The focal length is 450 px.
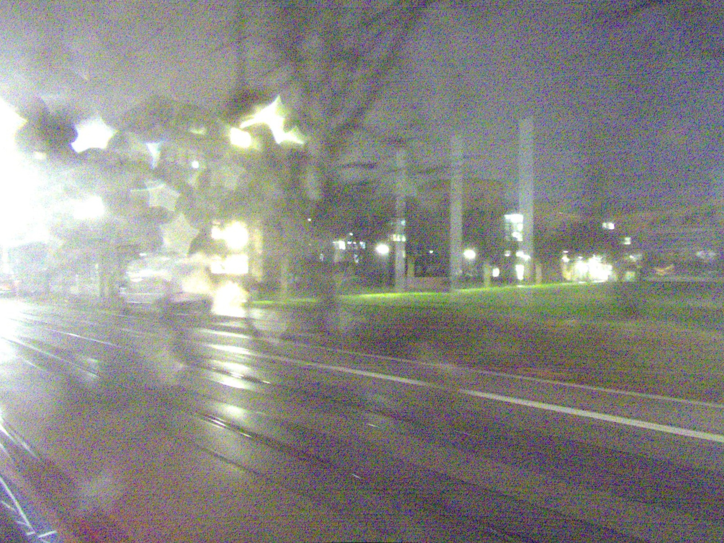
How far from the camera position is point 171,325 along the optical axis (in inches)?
670

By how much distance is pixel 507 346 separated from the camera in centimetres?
849

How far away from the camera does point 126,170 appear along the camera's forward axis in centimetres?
5911

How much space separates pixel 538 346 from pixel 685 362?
228cm

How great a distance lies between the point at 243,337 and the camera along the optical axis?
1294 centimetres

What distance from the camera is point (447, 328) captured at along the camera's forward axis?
954cm

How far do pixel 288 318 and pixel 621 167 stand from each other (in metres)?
22.2

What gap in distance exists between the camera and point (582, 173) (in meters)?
28.6

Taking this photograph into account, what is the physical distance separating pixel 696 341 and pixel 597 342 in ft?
4.58

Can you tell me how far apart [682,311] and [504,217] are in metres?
26.0

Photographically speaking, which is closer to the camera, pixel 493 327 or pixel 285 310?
pixel 493 327

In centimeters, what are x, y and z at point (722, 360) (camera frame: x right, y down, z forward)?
(523, 125, 647)

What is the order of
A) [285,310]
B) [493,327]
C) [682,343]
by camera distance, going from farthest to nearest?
1. [285,310]
2. [493,327]
3. [682,343]

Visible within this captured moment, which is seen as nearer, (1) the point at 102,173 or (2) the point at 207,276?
(2) the point at 207,276

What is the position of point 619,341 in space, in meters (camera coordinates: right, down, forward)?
(4.38, 1.16, 7.62)

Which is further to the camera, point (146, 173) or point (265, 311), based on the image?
point (146, 173)

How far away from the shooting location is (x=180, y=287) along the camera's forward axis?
17.8 m

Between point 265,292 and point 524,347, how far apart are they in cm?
3744

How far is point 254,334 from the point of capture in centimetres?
1367

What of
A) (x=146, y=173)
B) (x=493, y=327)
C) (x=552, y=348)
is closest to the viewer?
(x=552, y=348)

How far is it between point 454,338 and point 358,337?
263cm

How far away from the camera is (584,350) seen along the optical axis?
7758 mm

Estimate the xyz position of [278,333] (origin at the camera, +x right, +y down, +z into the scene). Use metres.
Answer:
(-2.39, 1.73, 12.92)
